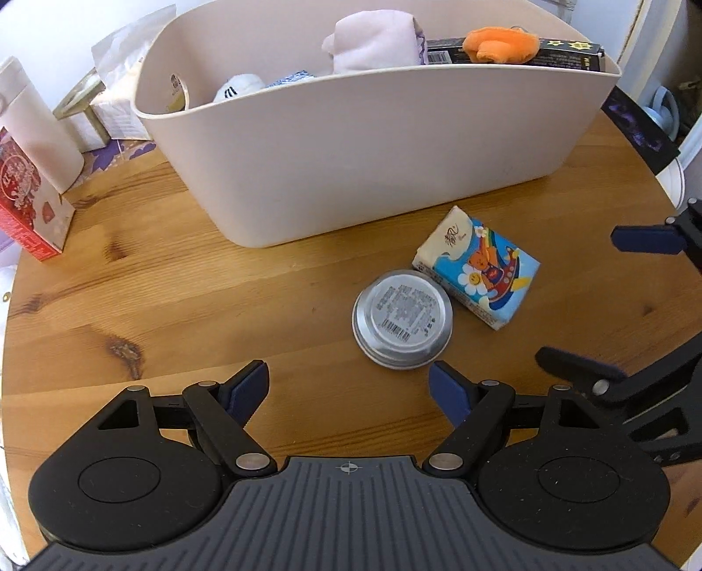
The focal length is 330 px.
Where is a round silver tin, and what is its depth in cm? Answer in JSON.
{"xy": [402, 318], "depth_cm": 17.0}
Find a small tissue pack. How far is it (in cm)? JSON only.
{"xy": [478, 268], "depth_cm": 17.6}
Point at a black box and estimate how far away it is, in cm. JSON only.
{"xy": [566, 55], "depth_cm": 13.0}
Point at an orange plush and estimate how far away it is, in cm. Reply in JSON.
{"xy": [500, 44], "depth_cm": 13.5}
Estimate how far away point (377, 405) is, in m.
0.170
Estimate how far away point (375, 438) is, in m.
0.162
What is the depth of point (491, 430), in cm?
7.2
